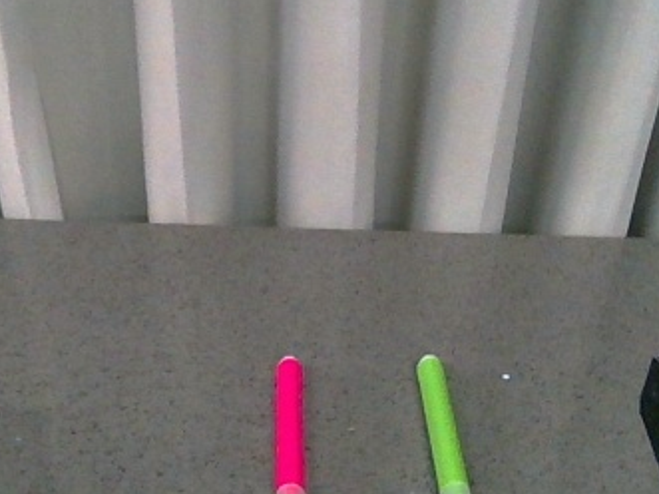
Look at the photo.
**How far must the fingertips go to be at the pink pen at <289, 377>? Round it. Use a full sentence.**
The gap between the jaw tips and the pink pen at <289, 377> is about 39 centimetres.

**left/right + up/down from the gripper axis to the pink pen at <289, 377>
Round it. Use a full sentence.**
The alignment correction needed for the pink pen at <289, 377> in the gripper frame is 2 centimetres right and 27 centimetres down.

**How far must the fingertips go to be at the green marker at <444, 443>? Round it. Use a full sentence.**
The gap between the jaw tips and the green marker at <444, 443> is about 37 centimetres.

